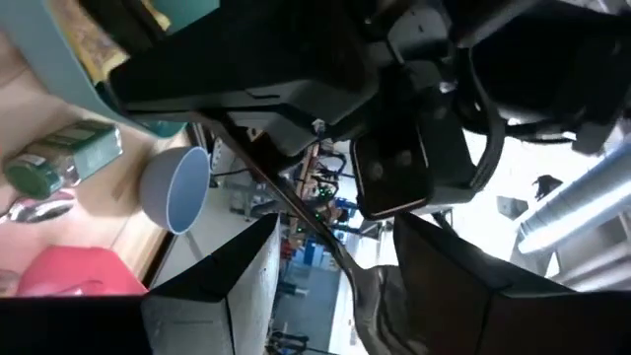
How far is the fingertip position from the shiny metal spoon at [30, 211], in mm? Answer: 355 mm
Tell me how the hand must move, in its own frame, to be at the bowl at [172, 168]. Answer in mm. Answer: 223 mm to the left, 103 mm down, 358 mm forward
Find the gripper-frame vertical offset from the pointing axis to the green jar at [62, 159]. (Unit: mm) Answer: 38 mm down
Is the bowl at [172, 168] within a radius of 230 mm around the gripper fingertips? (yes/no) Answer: no
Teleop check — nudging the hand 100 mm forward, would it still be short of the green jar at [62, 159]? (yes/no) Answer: yes
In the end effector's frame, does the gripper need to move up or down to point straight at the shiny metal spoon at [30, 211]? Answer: down
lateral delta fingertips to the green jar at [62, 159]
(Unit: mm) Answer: 255 mm to the left
